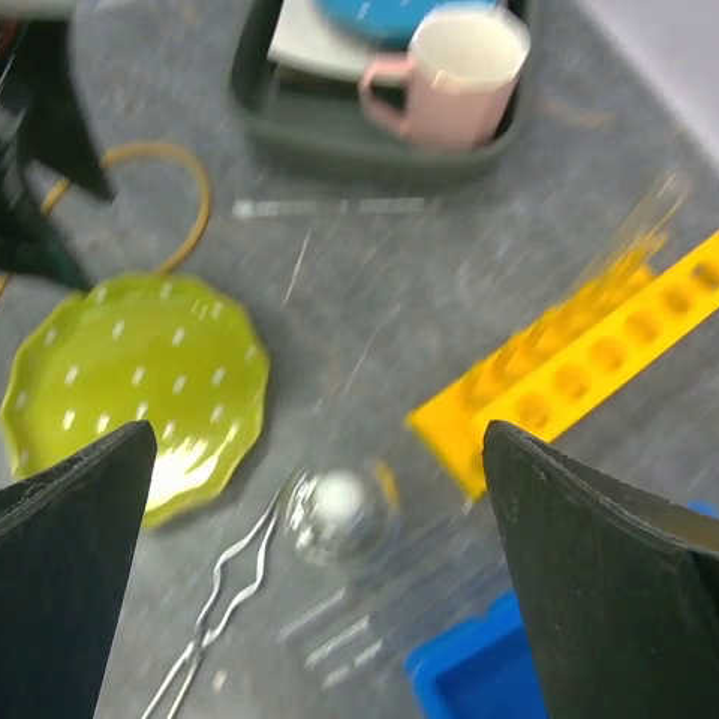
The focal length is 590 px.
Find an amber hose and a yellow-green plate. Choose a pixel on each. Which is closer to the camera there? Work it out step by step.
Amber hose: pixel (137, 150), depth ≈ 53.6 cm
Yellow-green plate: pixel (159, 351), depth ≈ 45.4 cm
Compare the depths: 45.4 < 53.6
Closer to the camera: yellow-green plate
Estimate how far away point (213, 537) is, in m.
0.41
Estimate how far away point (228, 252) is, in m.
0.50
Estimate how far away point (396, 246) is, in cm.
49.7
